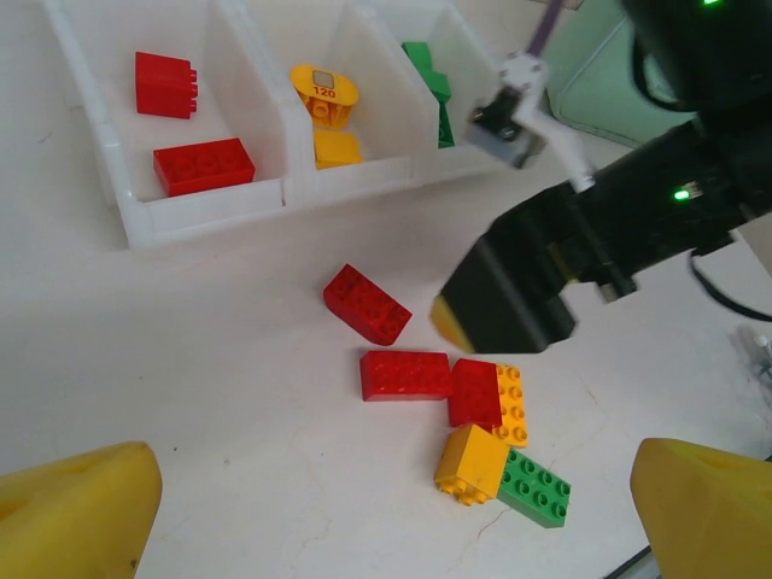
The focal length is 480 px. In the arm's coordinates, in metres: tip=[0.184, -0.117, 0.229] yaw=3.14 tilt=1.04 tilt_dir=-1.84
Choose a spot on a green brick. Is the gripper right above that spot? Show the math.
Green brick: pixel (534, 486)
Where the gripper would land: (239, 531)
Offset right in the image ≈ 0.196 m
Offset up in the image ≈ 0.031 m
Image right, in the arm's axes = (cos(yaw), sin(yaw)) = (cos(3.14), sin(3.14)) = (-1.000, 0.002)
Image up, in the arm's axes = (-sin(yaw), cos(yaw)) = (-0.002, -1.000)
Move = offset right × image right + offset up × image up = 0.196 × (-1.000, 0.002) + 0.031 × (-0.002, -1.000) = (-0.196, -0.031) m
New position = tip + move = (0.184, -0.117) + (-0.196, -0.031) = (-0.012, -0.148) m
Length of the move = √((-0.196)² + (-0.031)²) = 0.198 m
Lined up (within 0.02 m)? 0.198 ≥ 0.02, so no
